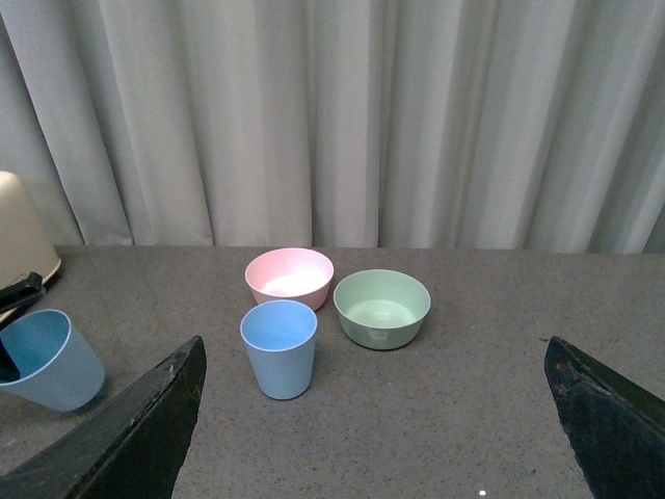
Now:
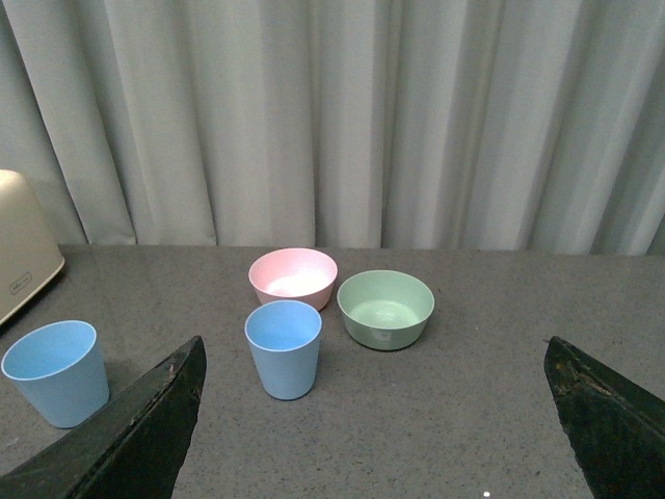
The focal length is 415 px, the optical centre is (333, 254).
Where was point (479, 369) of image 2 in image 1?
[475, 368]
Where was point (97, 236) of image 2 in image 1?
[93, 237]
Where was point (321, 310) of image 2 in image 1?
[317, 309]
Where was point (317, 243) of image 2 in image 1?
[314, 243]
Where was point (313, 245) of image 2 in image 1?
[310, 245]
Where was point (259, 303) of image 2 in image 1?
[255, 302]
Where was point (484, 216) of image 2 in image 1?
[481, 215]
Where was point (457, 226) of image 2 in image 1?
[454, 225]
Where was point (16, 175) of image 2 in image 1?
[10, 175]
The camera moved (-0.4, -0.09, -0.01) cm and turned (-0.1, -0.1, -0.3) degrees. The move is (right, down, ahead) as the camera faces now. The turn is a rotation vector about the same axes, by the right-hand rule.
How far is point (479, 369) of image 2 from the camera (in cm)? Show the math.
In image 1: (475, 368)
Lens distortion: small
Without the rotation = (475, 368) rotated by (0.1, 0.1, 0.3) degrees = (475, 368)
Parallax in x = 475 - 479 = -4 px, too small to triangulate
Depth by eye: about 46.7 cm
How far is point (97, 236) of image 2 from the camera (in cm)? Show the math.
In image 1: (93, 237)
Lens distortion: small
Without the rotation = (93, 237) rotated by (0.1, 0.1, 0.3) degrees = (94, 235)
Parallax in x = 94 - 97 = -3 px, too small to triangulate
Depth by eye: about 71.5 cm
